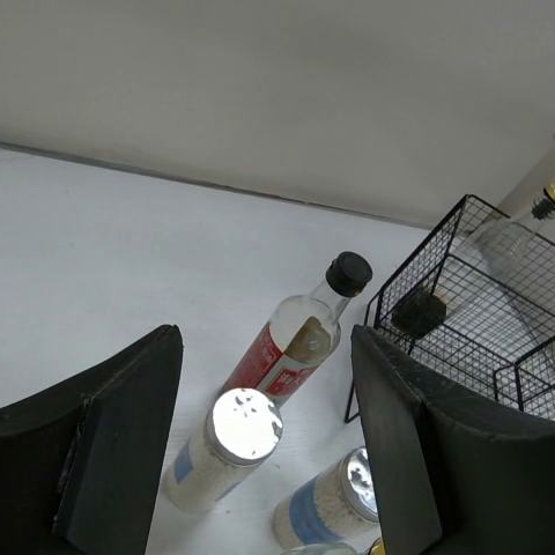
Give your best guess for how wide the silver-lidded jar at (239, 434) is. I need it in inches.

About 2.0in

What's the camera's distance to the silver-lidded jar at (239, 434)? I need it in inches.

About 13.0in

